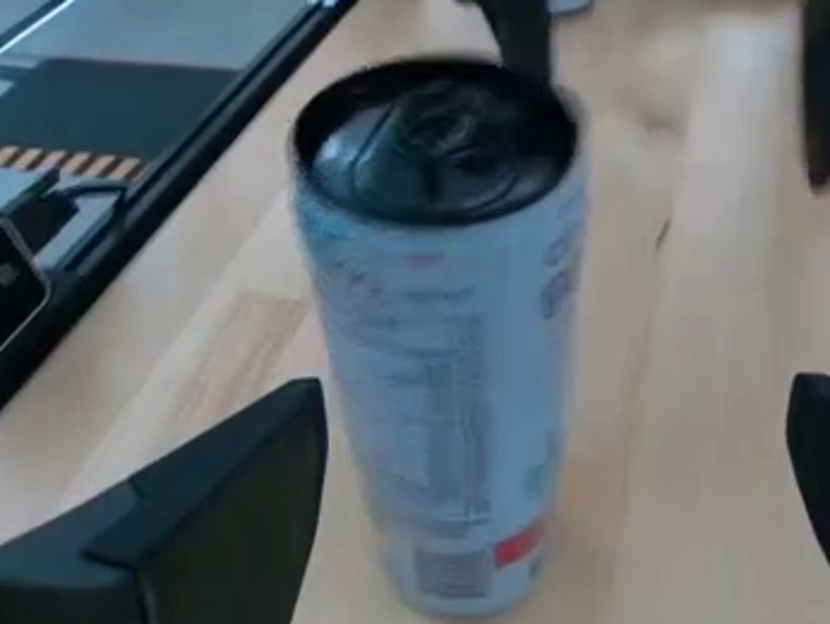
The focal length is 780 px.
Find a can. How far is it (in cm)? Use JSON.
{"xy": [442, 193], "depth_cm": 13.7}
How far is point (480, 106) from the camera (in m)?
0.151
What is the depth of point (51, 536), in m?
0.064
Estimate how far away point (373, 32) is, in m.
0.502
